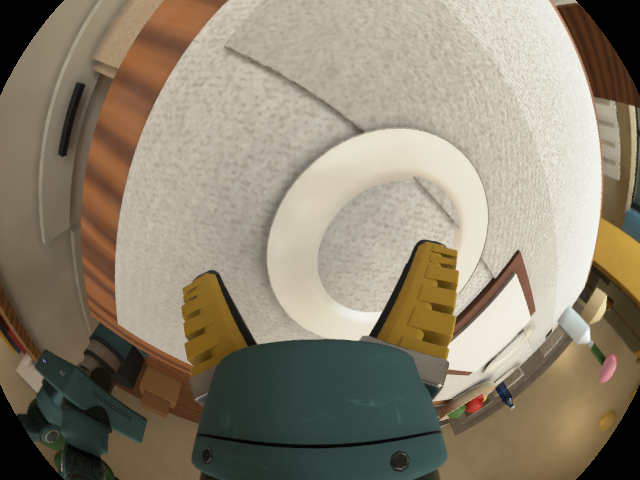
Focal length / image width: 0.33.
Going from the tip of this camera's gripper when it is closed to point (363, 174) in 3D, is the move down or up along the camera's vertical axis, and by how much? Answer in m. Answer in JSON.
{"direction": "up", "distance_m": 0.068}

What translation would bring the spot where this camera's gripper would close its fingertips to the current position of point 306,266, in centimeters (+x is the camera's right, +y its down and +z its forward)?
(-0.9, -0.1, 5.2)

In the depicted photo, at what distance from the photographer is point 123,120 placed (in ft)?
0.339

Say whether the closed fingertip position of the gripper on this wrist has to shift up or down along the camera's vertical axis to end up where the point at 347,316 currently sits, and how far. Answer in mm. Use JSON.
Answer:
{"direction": "down", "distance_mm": 55}

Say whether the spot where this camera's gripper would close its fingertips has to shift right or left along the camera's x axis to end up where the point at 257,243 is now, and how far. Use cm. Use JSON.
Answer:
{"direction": "left", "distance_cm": 4.7}

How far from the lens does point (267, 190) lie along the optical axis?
144mm

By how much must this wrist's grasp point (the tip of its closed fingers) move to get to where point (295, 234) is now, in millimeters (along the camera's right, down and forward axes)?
(-16, -27, 37)

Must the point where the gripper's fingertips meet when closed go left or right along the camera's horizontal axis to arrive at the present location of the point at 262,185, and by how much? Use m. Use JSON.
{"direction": "left", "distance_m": 0.039}

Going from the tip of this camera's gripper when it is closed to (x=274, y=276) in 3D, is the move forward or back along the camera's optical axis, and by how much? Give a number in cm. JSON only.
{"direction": "forward", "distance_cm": 5.0}

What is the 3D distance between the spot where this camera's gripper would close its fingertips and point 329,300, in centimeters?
8.5

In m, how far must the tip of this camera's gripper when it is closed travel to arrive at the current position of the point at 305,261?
0.051

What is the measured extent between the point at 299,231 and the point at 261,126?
0.079m

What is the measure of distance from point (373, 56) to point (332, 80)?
0.120 ft

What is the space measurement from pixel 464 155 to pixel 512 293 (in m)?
0.252

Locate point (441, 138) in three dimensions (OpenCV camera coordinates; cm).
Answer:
(9.1, -7.6, 12.8)

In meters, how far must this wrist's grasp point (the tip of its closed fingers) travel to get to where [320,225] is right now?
0.051

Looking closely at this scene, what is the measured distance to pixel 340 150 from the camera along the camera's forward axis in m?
0.128

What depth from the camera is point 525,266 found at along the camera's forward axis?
22.3cm

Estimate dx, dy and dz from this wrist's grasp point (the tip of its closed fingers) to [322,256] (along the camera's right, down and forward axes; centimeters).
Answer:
(0.4, -0.9, 5.7)

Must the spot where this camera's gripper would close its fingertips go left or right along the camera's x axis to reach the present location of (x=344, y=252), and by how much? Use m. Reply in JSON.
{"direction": "right", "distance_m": 0.022}
